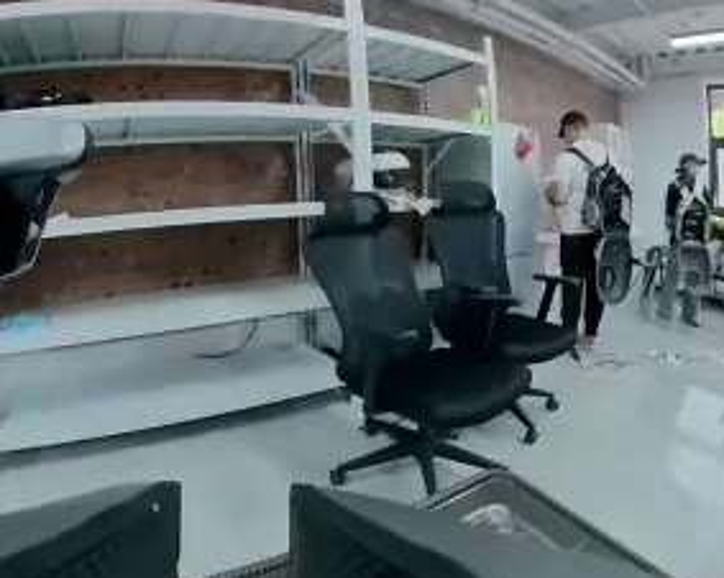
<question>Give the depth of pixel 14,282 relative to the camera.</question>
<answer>Somewhere near 146.4 centimeters.</answer>
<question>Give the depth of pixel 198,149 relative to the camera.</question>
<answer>Somewhere near 194.0 centimeters.</answer>
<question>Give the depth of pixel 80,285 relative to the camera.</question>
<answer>Somewhere near 168.5 centimeters.</answer>
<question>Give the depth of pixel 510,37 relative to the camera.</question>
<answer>Somewhere near 332.3 centimeters.</answer>
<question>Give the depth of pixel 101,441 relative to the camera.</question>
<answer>Somewhere near 141.9 centimeters.</answer>
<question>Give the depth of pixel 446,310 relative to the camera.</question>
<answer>Somewhere near 189.6 centimeters.</answer>
